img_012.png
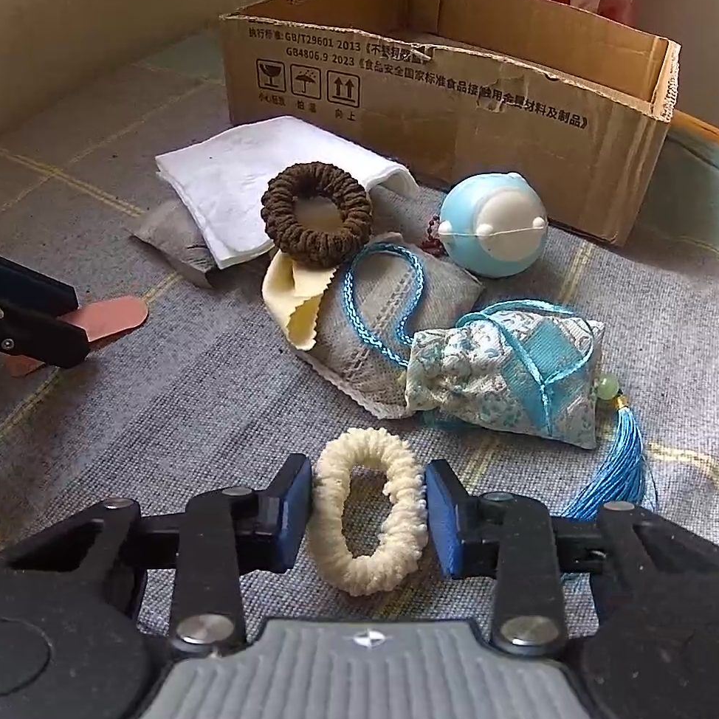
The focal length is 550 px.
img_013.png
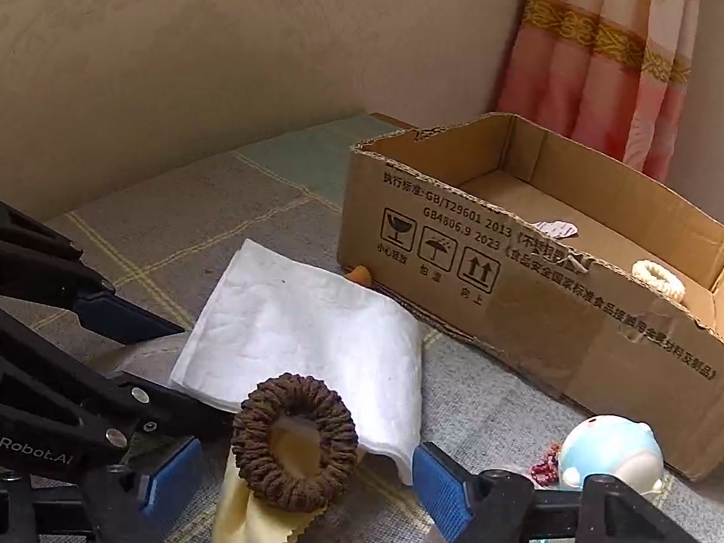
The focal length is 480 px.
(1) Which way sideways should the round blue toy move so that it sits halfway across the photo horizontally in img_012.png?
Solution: left
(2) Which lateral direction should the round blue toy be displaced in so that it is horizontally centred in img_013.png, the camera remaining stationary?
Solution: left
